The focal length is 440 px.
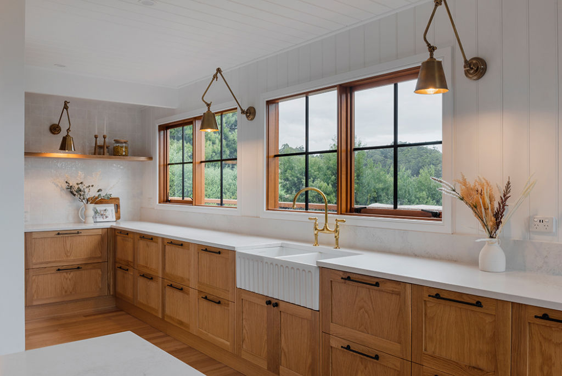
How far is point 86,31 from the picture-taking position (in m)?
3.29

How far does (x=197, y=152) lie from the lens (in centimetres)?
494

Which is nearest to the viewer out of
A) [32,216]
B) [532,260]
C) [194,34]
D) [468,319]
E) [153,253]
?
[468,319]

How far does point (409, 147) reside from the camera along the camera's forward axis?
290 centimetres

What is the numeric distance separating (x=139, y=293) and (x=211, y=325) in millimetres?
1403

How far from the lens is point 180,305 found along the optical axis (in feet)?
12.7

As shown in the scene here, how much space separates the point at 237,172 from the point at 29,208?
2645 mm

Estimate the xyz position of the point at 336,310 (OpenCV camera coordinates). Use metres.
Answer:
(0.31, 0.68, 2.46)

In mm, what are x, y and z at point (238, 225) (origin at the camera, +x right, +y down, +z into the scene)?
(-404, 357, 4184)

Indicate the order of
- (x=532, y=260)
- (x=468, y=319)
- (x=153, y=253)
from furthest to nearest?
(x=153, y=253) > (x=532, y=260) > (x=468, y=319)

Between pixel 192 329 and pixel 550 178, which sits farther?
pixel 192 329

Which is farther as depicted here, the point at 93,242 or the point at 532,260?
the point at 93,242

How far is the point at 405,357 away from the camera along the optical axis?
2.13 metres

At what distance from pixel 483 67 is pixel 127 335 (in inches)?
88.0

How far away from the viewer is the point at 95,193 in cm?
554

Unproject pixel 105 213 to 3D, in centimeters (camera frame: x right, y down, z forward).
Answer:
(-218, 32, 546)

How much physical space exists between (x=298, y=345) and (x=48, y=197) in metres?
3.90

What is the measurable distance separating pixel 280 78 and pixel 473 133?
179cm

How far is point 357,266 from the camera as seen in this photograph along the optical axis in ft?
7.79

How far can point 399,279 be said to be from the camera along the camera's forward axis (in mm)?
2143

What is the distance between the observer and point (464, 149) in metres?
2.54

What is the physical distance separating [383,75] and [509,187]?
1.13 meters

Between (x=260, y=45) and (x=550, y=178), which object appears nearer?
(x=550, y=178)
